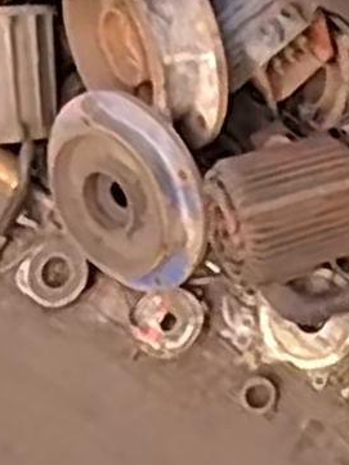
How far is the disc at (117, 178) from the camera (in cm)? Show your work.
Edges: (127, 94), (127, 287)
Physical span ≈ 27.4 cm
Span in the image = 287 - 94 = 193 px
Focal length ≈ 1010 px
Depth = focal length * physical span / span in the image = 1010 * 27.4 / 193 = 143.4 cm
